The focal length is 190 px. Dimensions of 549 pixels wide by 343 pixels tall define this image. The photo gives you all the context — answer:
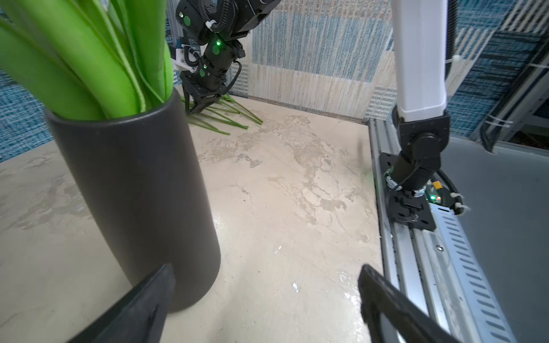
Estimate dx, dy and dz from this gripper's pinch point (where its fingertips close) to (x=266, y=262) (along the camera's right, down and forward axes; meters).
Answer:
(0.005, 0.075, 0.173)

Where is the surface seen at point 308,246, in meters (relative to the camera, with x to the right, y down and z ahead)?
(0.068, 0.114, 0.288)

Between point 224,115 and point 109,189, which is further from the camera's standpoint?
point 224,115

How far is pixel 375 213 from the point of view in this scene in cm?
34.3

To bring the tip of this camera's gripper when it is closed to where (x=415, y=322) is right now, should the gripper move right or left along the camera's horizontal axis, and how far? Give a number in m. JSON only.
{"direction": "right", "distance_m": 0.051}

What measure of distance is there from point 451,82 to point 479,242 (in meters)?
0.43

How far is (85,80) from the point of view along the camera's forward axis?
9.6cm

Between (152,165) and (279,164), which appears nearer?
(152,165)

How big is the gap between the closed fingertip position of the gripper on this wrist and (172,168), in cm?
8.7

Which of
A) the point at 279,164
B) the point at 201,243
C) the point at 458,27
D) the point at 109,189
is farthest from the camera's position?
the point at 458,27

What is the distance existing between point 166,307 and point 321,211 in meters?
0.29

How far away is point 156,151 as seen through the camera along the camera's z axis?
0.12 m

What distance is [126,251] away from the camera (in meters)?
0.15

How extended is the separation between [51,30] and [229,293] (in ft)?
0.85

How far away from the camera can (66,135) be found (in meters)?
0.10

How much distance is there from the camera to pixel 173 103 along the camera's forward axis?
12.4cm

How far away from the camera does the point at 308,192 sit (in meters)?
0.37

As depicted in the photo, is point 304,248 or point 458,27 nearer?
point 304,248

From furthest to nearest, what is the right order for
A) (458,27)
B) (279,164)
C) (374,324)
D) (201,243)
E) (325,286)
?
(458,27), (279,164), (325,286), (201,243), (374,324)

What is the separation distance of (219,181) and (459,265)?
0.40 m

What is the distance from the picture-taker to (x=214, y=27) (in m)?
0.34

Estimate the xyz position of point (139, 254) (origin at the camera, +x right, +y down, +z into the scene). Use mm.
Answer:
(-99, 66, 154)

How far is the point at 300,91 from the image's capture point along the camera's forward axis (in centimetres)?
68.0

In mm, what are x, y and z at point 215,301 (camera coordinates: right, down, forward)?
(-57, 151, 229)

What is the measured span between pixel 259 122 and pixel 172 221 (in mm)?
453

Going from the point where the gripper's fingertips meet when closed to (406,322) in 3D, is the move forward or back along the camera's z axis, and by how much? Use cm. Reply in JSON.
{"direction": "back", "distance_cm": 2.7}

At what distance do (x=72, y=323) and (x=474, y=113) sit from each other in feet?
3.06
